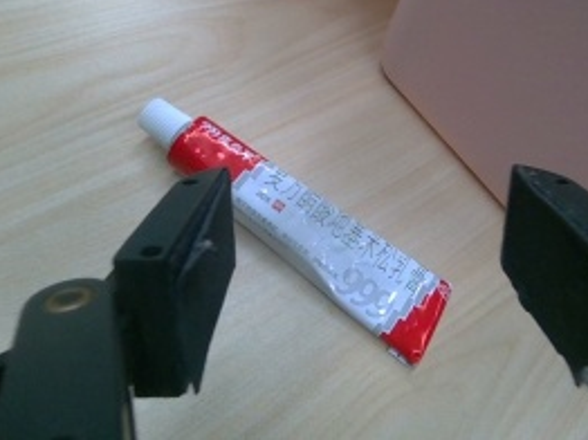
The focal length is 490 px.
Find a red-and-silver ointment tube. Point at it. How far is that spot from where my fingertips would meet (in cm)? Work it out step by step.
Where the fingertips would meet: at (364, 203), depth ~ 11.4 cm
Red-and-silver ointment tube: at (378, 283), depth ~ 16.7 cm
Forward = object depth - fingertip depth = 16.7 - 11.4 = 5.3 cm
Right of the fingertips ~ 0.9 cm
Down from the fingertips ~ 3.1 cm
Straight-line distance = sqrt(forward**2 + right**2 + down**2) = sqrt(5.3**2 + 0.9**2 + 3.1**2) = 6.2 cm
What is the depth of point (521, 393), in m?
0.171
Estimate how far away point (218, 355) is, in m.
0.153
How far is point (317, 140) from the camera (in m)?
0.208
